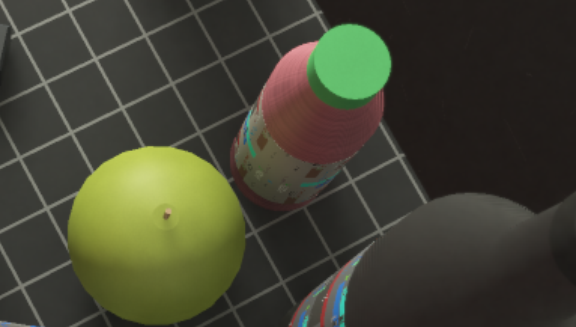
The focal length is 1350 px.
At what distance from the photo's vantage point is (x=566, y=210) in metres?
0.36

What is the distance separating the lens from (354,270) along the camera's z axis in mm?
490

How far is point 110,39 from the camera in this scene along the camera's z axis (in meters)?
0.65

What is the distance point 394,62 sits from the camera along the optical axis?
1.37 metres

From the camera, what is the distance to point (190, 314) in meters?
0.58
